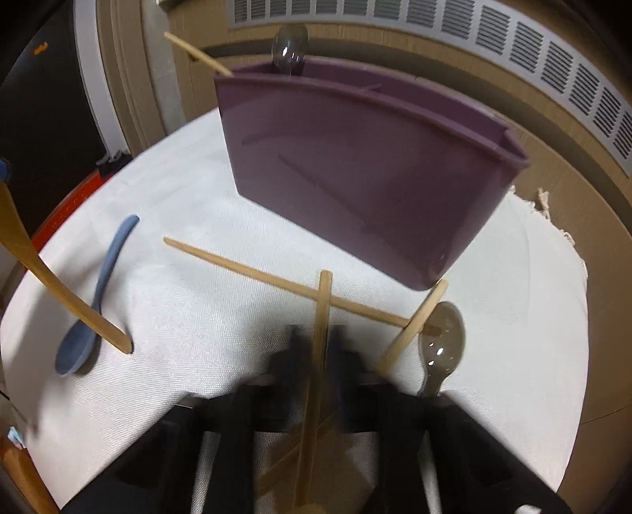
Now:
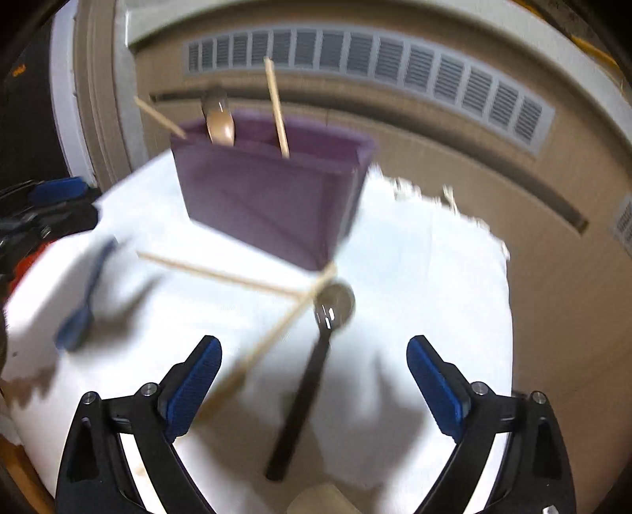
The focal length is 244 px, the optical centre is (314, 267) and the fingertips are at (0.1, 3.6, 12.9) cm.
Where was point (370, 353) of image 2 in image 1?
[476, 405]
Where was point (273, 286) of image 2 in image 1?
[361, 304]
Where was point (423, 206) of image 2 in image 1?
[518, 207]
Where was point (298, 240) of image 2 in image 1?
[399, 245]
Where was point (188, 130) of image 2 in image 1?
[240, 71]
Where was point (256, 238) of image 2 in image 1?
[335, 233]
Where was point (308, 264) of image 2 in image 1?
[410, 279]
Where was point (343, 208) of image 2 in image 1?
[486, 209]
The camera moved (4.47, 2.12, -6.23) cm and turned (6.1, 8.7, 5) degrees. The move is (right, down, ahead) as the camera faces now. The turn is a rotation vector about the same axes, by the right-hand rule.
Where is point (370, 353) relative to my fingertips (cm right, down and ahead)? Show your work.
Same point in image 1: (476, 405)
Lens distortion: too large to triangulate
Depth by eye ~ 17.4 cm
Right of the camera ~ 4.2 cm
Down from the camera ~ 6.5 cm
From the fingertips = (right, down, depth) - fingertips = (4.2, 6.5, 17.4) - (0.1, 3.6, 12.9) = (4.1, 2.9, 4.5) cm
Would closing now pinch that exact spot? no
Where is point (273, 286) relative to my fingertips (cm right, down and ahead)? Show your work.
Same point in image 1: (361, 304)
Lens distortion: small
Without the rotation = (361, 304) rotated by (-6.1, -8.7, -5) degrees = (328, 327)
Disparity in x = 328 - 273 = 55 px
Pixels from centre = 328 - 314 = 14 px
Depth = (focal length * move right - pixels from centre * move ahead) / disparity = (244 * 4.47 - 14 * (-6.23)) / 55 = (1090.68 - (-87.22)) / 55 = 1177.9 / 55 = 21.4 cm
Right of the camera = (x - centre x) * depth / focal length = (273 - 314) * 21.4 / 244 = -3.6 cm
Down from the camera = (y - centre y) * depth / focal length = (286 - 267) * 21.4 / 244 = 1.7 cm
From the fingertips = (right, down, depth) - fingertips = (-3.6, 1.7, 21.4) - (0.1, 3.6, 12.9) = (-3.7, -1.9, 8.5) cm
Would closing now pinch that exact spot? no
